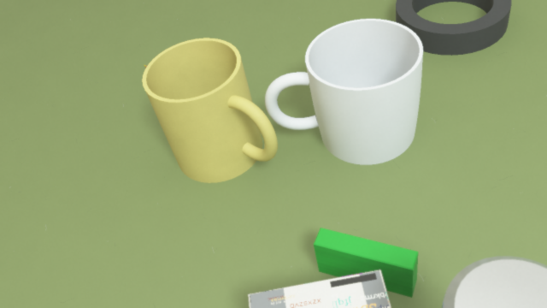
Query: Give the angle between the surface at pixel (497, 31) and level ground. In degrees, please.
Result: about 90 deg
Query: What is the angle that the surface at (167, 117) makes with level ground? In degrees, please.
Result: about 90 deg
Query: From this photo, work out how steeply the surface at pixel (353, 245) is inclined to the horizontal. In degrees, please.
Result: about 0 deg
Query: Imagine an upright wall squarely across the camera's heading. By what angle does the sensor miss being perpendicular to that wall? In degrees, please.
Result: about 44 deg
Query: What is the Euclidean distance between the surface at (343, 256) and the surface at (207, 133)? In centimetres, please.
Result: about 13.9 centimeters
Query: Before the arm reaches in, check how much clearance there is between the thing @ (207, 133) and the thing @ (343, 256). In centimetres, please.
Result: about 7.6 centimeters
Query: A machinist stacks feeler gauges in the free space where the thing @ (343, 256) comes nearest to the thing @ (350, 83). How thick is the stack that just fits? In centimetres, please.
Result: about 8.6 centimeters
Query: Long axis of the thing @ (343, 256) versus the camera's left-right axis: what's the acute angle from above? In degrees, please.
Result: about 23 deg
